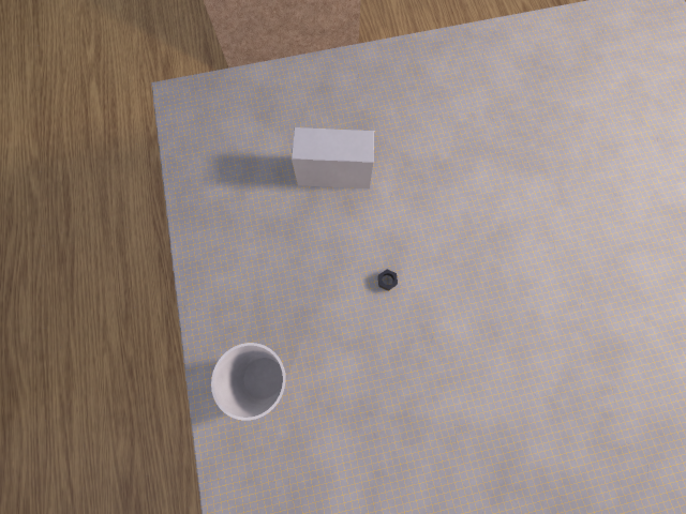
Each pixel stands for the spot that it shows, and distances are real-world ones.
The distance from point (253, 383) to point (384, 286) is 22.0 cm.
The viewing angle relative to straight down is 15 degrees.
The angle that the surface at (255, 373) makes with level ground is 0 degrees.
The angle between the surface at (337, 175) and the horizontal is 90 degrees.
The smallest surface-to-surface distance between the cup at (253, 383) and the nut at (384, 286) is 16.8 cm.
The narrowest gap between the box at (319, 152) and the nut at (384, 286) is 13.1 cm.
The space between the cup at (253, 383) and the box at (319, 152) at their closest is 24.4 cm.
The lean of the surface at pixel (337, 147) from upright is 90 degrees.
